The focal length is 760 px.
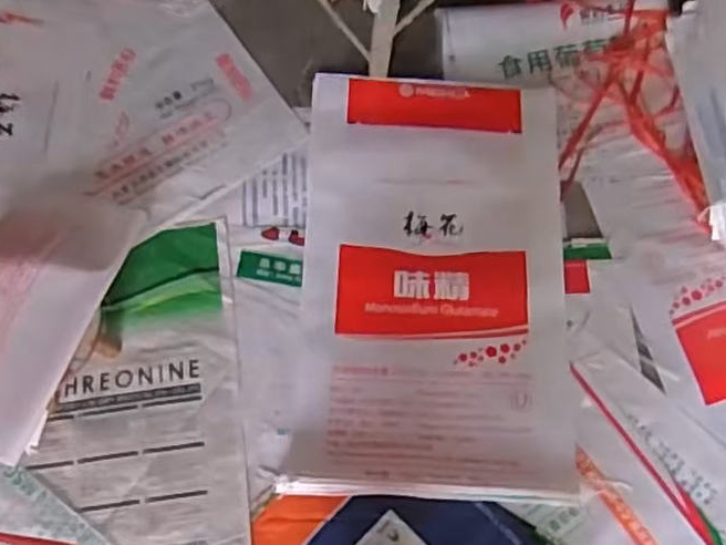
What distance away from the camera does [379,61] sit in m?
1.652

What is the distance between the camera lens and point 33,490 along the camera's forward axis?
54.16 inches

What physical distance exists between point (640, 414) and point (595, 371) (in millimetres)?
113

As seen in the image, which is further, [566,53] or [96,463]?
[566,53]

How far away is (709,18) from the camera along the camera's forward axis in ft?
5.059

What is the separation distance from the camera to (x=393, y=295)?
5.003 ft

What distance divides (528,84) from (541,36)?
0.126m

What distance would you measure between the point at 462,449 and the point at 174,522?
53.7 cm

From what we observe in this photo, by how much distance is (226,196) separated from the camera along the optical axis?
1590 millimetres

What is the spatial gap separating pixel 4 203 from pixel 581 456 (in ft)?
4.138

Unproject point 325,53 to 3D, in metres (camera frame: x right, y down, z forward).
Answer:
(-0.083, -0.486, 1.685)

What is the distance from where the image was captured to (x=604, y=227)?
5.228 ft

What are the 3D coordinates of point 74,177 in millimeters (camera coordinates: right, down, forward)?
(-613, -201, 1605)

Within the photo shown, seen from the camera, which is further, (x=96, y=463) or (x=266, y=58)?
(x=266, y=58)

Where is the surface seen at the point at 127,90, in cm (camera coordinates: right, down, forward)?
(-52.5, -40.6, 168.5)

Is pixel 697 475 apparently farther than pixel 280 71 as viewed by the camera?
No

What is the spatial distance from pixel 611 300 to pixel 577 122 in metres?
0.409

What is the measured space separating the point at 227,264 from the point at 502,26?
0.824 meters

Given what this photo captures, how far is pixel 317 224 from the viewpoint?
157.0cm

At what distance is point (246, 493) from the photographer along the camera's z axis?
1.383 m

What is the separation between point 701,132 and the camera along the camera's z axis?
1.586 meters
